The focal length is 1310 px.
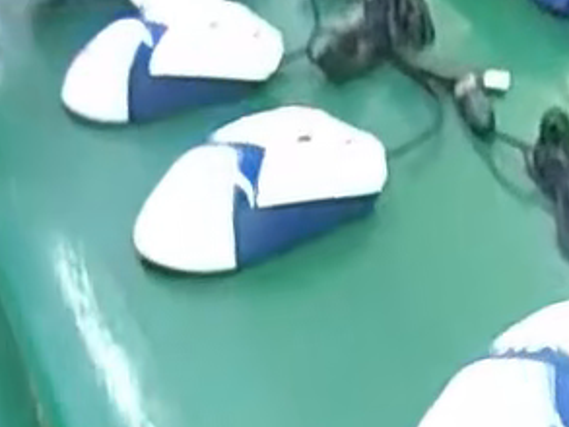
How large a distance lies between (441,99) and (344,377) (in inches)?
8.85

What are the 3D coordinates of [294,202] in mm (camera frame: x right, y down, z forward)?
(5, -5, 619)

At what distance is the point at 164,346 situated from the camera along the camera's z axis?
0.597 metres

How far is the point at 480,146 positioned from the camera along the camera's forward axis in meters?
0.682

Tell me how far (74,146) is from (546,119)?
272 millimetres

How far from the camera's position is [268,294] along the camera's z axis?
607 mm

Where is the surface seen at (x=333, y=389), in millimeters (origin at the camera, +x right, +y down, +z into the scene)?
(20, 74, 553)

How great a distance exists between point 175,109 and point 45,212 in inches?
3.81

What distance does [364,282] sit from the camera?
605 mm

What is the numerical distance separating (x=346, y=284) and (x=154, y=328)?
9.1 cm

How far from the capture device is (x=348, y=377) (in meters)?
0.554

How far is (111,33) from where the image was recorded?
2.513 feet

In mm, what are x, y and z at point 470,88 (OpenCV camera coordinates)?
(102, -69, 720)

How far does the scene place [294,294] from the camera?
605mm

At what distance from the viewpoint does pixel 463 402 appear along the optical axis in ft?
1.548

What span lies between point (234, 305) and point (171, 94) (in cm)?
18.9

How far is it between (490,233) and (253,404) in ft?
0.491

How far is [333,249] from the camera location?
0.623 metres
